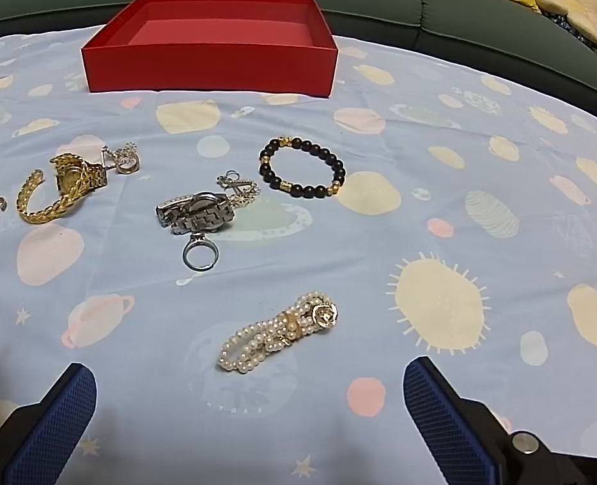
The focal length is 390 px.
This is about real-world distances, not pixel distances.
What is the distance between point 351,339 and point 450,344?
57 millimetres

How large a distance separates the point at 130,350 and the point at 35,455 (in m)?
0.11

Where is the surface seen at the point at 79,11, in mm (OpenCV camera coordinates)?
(-577, -647, 821)

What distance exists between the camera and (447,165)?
0.31m

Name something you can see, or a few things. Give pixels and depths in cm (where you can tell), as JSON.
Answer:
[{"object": "gold clasp", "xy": [282, 331], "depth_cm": 18.4}, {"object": "thin silver chain", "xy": [240, 188]}, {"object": "silver ring", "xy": [200, 257]}]

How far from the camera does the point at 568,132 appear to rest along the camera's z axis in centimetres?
41.6

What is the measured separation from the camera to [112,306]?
0.19 meters

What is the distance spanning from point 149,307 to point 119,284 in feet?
0.08

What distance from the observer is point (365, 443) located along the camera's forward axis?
158 millimetres

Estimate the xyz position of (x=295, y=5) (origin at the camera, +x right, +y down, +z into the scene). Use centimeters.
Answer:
(0.6, -33.2, 48.1)

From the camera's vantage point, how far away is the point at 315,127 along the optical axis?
31.5 centimetres

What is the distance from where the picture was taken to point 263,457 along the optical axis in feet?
0.49

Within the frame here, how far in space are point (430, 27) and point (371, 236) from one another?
0.89 meters

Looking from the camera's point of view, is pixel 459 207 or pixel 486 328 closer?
pixel 486 328

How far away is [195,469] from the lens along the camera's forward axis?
141 mm

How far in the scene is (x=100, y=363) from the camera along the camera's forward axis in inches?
6.46

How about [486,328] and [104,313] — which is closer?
[104,313]

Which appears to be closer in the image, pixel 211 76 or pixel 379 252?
pixel 379 252
